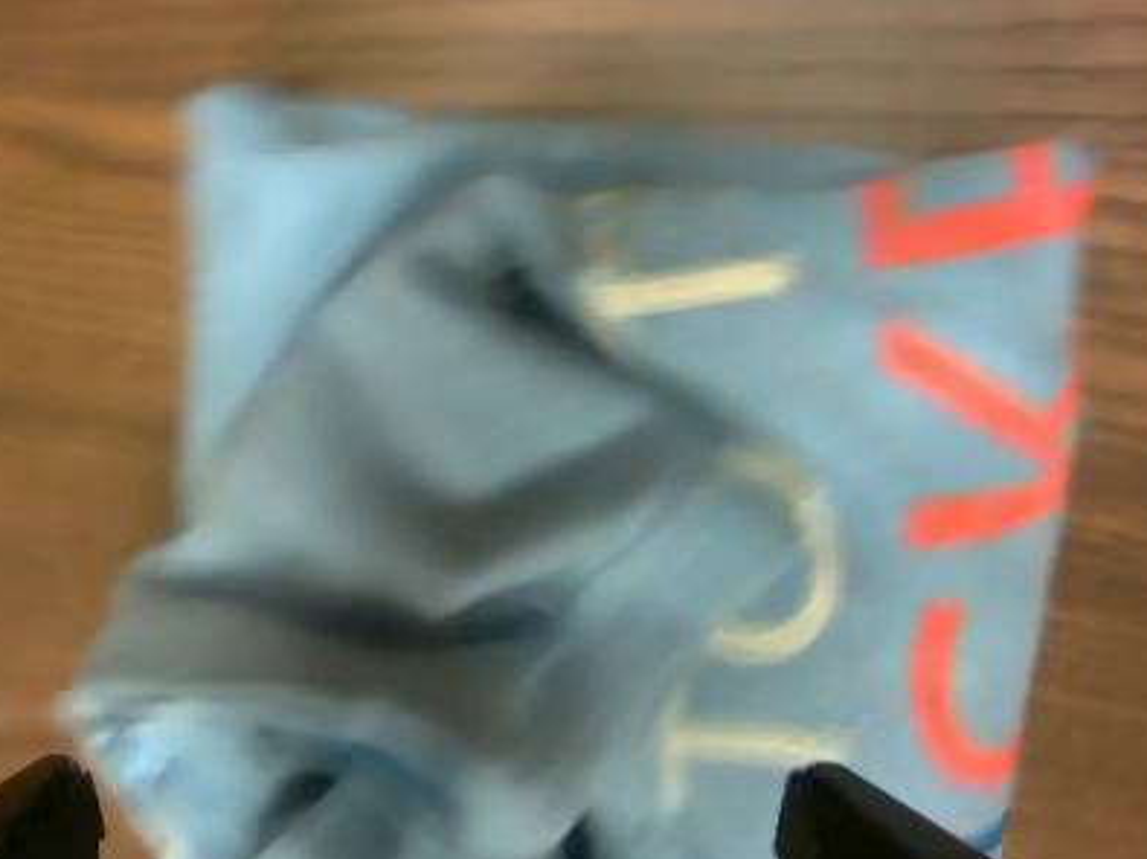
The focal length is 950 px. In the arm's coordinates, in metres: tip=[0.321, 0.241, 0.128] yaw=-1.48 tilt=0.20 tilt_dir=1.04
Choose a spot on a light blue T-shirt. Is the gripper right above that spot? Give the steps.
Light blue T-shirt: pixel (619, 445)
Where the gripper would land: (515, 507)
Gap right in the image ≈ 0.019 m
Gap up in the image ≈ 0.011 m
Image right, in the arm's axes = (cos(yaw), sin(yaw)) = (cos(-1.48), sin(-1.48)) = (0.091, -0.996)
Image up, in the arm's axes = (-sin(yaw), cos(yaw)) = (0.996, 0.091)
Move = gap right · image right + gap up · image up = 0.019 · (0.091, -0.996) + 0.011 · (0.996, 0.091) = (0.013, -0.018) m
New position = tip + move = (0.321, 0.241) + (0.013, -0.018) = (0.334, 0.223) m
Length of the move = √(0.013² + (-0.018)²) = 0.022 m
Lined up (within 0.02 m)? 0.022 ≥ 0.02, so no
